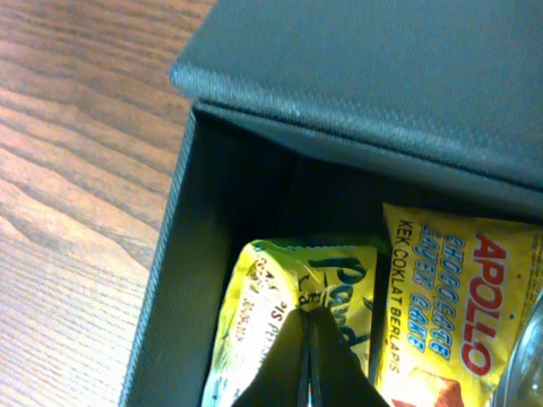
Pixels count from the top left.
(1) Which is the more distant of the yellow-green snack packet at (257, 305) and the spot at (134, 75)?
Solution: My answer is the spot at (134, 75).
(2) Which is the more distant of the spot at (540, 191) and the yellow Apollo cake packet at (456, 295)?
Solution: My answer is the yellow Apollo cake packet at (456, 295).
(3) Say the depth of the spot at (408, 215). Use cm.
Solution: Somewhere near 11.7 centimeters.
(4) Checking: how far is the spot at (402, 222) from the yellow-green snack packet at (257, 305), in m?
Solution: Around 0.054 meters.
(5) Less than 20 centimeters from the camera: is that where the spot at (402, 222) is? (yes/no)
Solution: Yes.
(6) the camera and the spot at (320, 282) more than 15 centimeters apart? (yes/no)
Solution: No.
